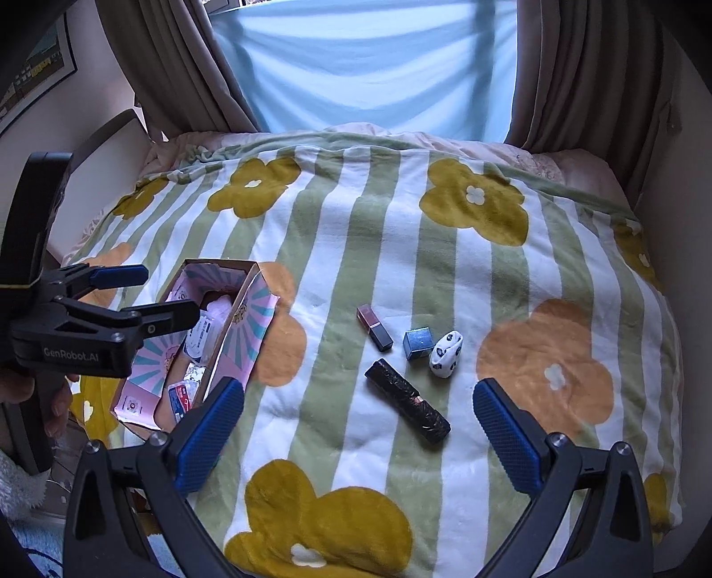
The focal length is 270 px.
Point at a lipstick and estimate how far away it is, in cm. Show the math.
Location: (379, 336)
Edge pixels: (360, 305), (388, 349)
Apparent size = √((388 - 360)² + (349 - 305)²) = 52 px
True size ≈ 8.6 cm
Distance from the camera = focal length × true size / apparent size = 270 × 8.6 / 52 = 44.7 cm
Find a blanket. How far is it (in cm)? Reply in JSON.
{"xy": [322, 482], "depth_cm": 30.3}
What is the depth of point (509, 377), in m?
0.369
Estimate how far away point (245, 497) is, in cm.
29.2
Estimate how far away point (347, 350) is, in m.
0.427
